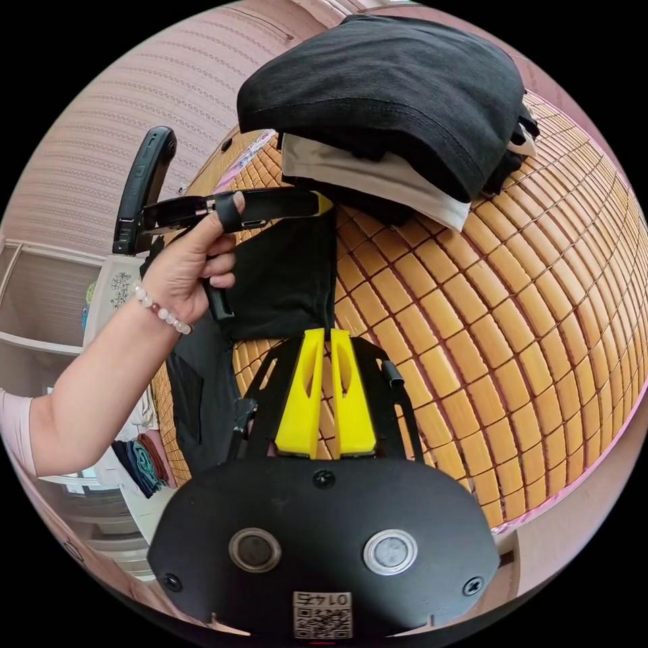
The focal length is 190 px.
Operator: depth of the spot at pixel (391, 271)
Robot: 159 millimeters
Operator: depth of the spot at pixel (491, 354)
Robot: 109 millimeters
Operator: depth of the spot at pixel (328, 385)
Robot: 178 millimeters
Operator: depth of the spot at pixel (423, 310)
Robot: 142 millimeters
